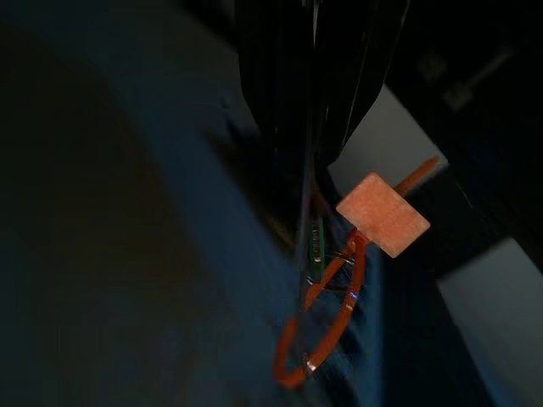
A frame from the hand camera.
The orange tag at <381, 213>: how wide? A rough figure will do.
Answer:
30 millimetres.
The orange tag at <381, 213>, length end to end? A rough figure will do.
Answer:
45 millimetres.
